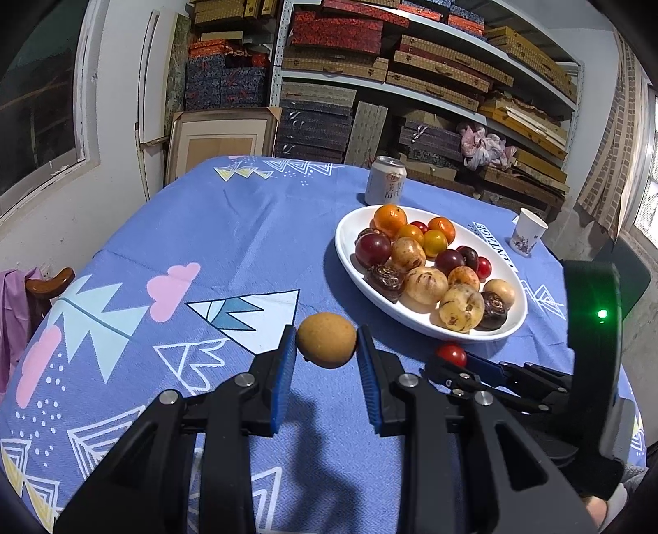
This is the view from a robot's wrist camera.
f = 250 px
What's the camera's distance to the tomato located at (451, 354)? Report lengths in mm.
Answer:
185 mm
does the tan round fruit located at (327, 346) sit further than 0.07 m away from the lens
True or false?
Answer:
true
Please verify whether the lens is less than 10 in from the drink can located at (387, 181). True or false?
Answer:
false
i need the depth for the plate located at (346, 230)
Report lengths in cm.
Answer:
30.6 cm
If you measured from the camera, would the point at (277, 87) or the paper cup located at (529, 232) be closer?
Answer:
the paper cup located at (529, 232)
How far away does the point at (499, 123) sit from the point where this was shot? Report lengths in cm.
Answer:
101.6 cm
